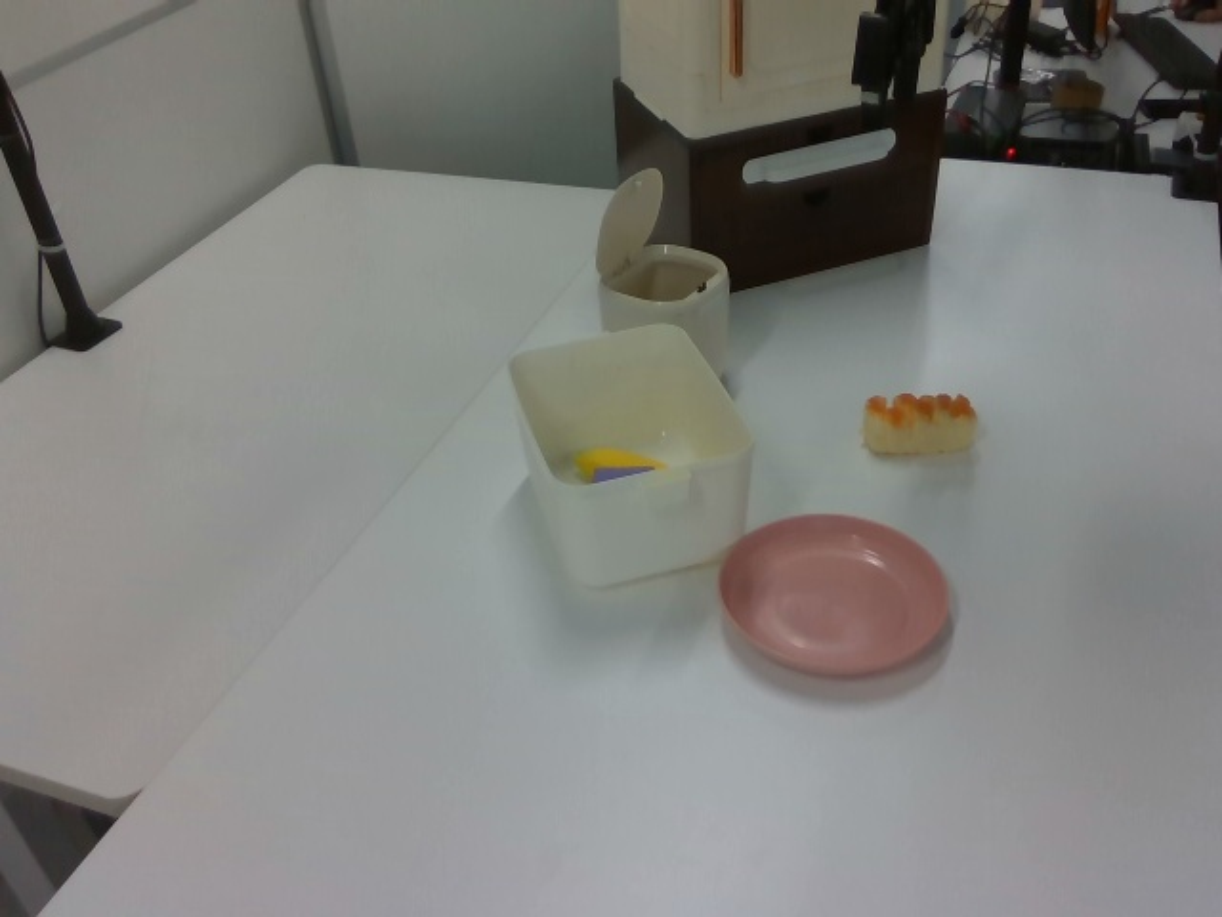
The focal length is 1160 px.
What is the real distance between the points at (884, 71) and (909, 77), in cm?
9.9
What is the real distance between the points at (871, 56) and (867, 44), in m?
0.012
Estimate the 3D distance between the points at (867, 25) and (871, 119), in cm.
8.6
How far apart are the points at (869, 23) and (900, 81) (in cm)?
13.8
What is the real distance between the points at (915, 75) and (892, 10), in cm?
11.4
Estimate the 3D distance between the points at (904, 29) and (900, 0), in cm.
2.6
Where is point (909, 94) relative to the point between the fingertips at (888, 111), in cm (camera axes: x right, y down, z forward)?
2.6, -2.4, 2.5
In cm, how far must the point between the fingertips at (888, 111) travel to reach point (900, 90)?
4.3
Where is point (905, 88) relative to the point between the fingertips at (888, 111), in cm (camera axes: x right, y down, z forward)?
2.2, -2.9, 2.4
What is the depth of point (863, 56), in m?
1.009
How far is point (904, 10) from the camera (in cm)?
102.3
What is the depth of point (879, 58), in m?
1.003
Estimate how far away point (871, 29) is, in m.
0.997
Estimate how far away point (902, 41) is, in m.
1.027
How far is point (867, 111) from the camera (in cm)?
105.0
